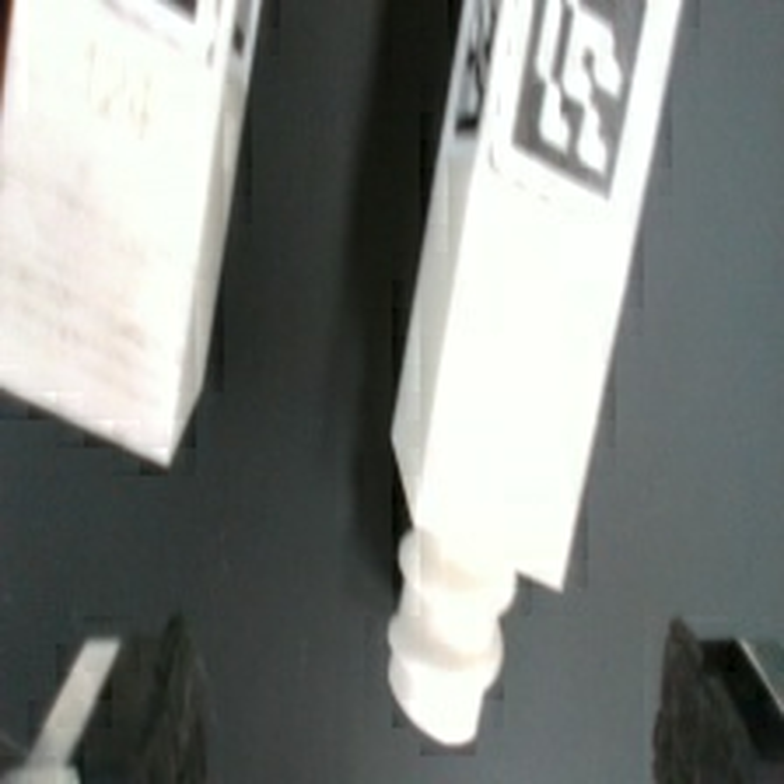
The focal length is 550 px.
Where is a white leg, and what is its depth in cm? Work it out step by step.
Pixel: (446, 635)
Opposite edges: (390, 630), (501, 648)
Apparent span = √((501 - 390)² + (648 - 630)²) = 112 px
True span ≈ 2.3 cm
Depth = focal length × true span / apparent span = 550 × 2.3 / 112 = 11.3 cm
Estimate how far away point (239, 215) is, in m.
0.119
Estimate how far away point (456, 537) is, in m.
0.104
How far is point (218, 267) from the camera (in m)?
0.118
